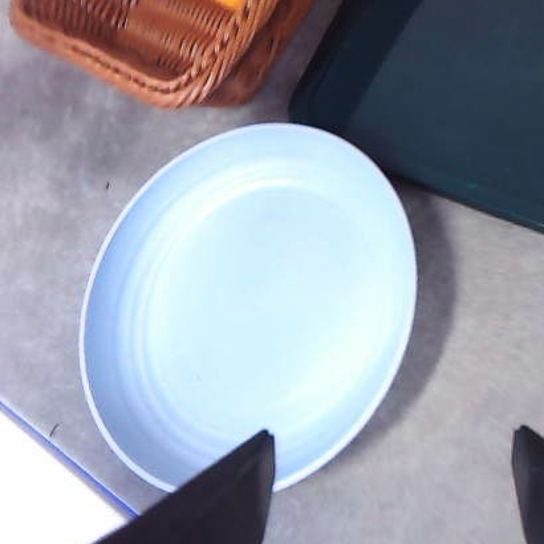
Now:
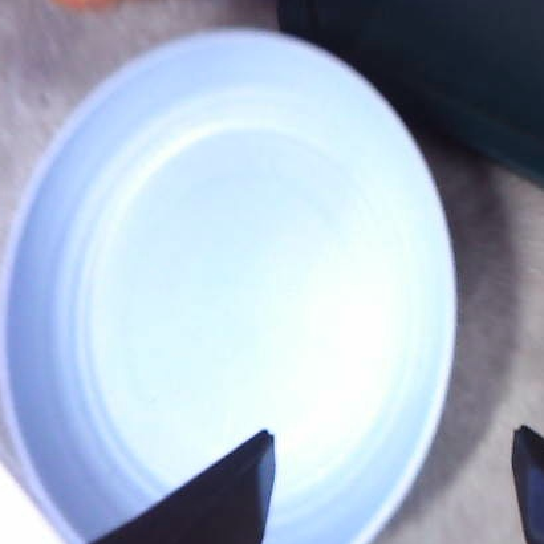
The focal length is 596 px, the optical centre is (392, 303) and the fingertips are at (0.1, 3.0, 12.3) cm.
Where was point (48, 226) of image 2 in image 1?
[118, 263]
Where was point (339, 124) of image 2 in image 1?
[336, 178]
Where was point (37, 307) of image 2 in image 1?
[107, 321]
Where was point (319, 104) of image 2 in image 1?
[323, 166]
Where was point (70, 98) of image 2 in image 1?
[129, 182]
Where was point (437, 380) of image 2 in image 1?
[403, 331]
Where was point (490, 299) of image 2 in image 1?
[437, 273]
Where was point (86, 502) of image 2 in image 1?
[148, 452]
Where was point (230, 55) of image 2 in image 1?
[262, 139]
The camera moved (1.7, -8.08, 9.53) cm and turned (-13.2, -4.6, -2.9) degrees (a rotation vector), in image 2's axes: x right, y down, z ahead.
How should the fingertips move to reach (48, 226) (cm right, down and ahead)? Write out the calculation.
Match in image 1: (118, 263)
Lens distortion: small
With the camera's turn undone = (118, 263) rotated by (13.2, 4.6, 2.9) degrees = (169, 111)
Shift in x = 169 - 48 = 121 px
Pixels from centre = 169 - 392 = -223 px
Depth = (focal length * move right - pixels from centre * move ahead) / shift = (596 * 1.7 - (-223) * 9.53) / 121 = (1013.2 - (-2125.19)) / 121 = 3138.39 / 121 = 25.9 cm
Right of the camera = (x - centre x) * depth / focal length = (48 - 392) * 25.9 / 596 = -14.9 cm
Down from the camera = (y - centre y) * depth / focal length = (226 - 303) * 25.9 / 596 = -3.3 cm
Offset = (right, down, depth) - fingertips = (-14.9, -3.3, 25.9) - (0.1, 3.0, 12.3) = (-15.0, -6.3, 13.6) cm
If I closed now, would that point be between the fingertips? no
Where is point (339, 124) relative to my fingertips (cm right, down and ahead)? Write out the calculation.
Match in image 1: (336, 178)
Lens distortion: small
With the camera's turn undone = (336, 178) rotated by (13.2, 4.6, 2.9) degrees = (392, 24)
Shift in y = 24 - 124 = -100 px
Pixels from centre = 24 - 303 = -279 px
Depth = (focal length * move down - pixels from centre * move ahead) / shift = (596 * (-8.08) - (-279) * 9.53) / (-100) = (-4815.68 - (-2658.87)) / (-100) = -2156.81 / (-100) = 21.6 cm
Right of the camera = (x - centre x) * depth / focal length = (339 - 392) * 21.6 / 596 = -1.9 cm
Down from the camera = (y - centre y) * depth / focal length = (124 - 303) * 21.6 / 596 = -6.5 cm
Offset = (right, down, depth) - fingertips = (-1.9, -6.5, 21.6) - (0.1, 3.0, 12.3) = (-2.0, -9.5, 9.3) cm
If I closed now, would that point be between the fingertips? no
